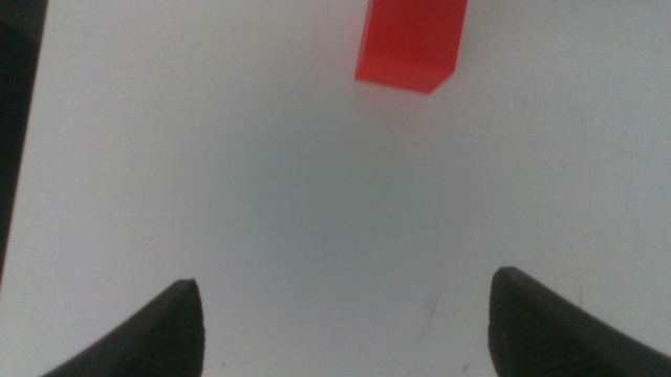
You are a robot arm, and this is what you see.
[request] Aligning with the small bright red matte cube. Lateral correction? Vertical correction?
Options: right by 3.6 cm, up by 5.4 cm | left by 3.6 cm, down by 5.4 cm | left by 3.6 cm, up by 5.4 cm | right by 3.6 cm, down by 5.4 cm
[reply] right by 3.6 cm, up by 5.4 cm
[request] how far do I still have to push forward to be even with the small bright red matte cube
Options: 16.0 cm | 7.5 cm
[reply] 16.0 cm
